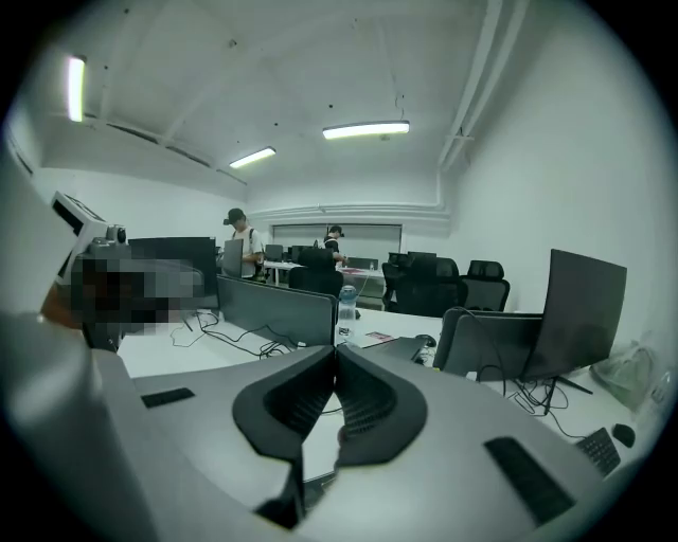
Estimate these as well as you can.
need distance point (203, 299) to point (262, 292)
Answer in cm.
36.2
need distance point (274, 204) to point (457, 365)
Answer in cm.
480.6
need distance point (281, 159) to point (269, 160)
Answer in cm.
32.9
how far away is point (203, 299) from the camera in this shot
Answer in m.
0.658
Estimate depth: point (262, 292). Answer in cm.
63.4
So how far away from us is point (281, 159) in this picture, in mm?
3342
